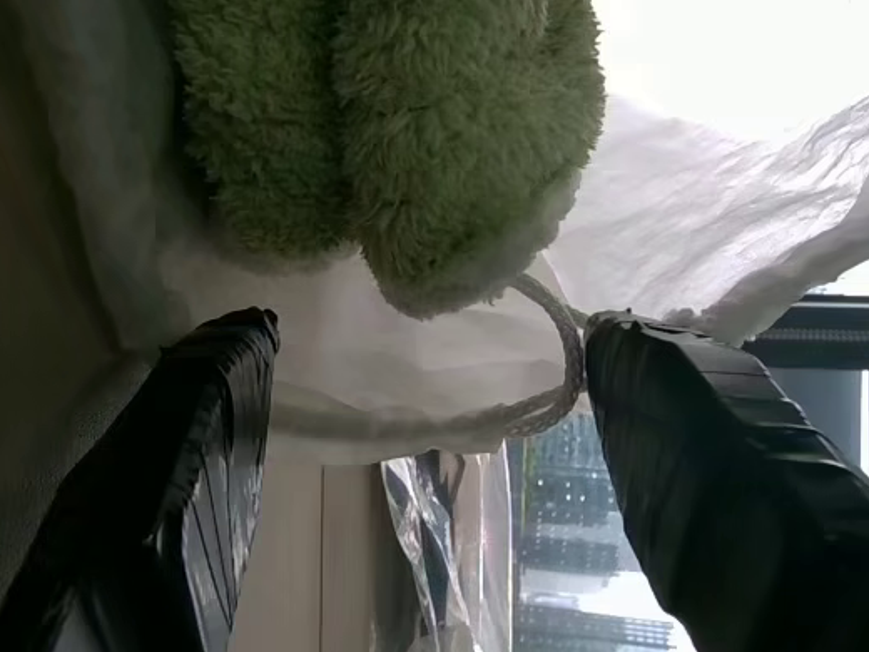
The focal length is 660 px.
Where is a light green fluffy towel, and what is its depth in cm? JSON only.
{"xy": [386, 34], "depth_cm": 6.9}
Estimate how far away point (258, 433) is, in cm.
8.8
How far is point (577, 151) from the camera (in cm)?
8.3
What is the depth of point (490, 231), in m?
0.080
